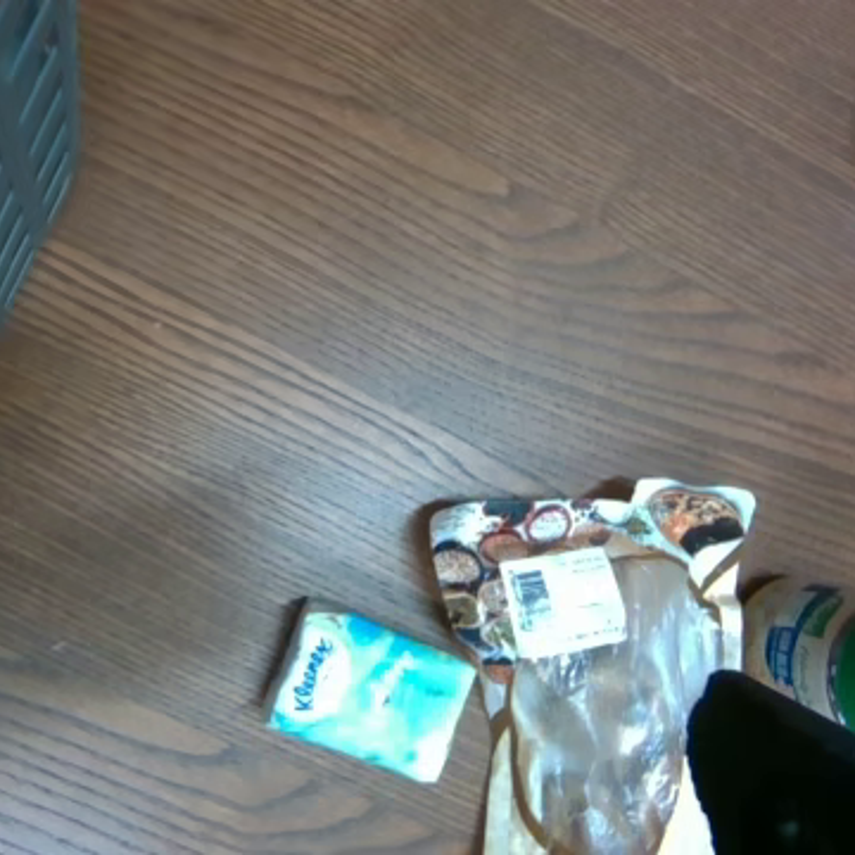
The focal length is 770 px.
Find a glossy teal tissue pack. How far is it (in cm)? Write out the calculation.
Location: (369, 697)
Opposite edges: (285, 661), (455, 721)
Span in pixels = √((455 - 285)² + (721 - 661)²) = 180 px
Real span ≈ 7.5 cm
Depth = focal length × real span / span in pixels = 770 × 7.5 / 180 = 32.1 cm
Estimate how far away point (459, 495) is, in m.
0.352
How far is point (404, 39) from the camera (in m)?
0.361
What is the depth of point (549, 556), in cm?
32.4
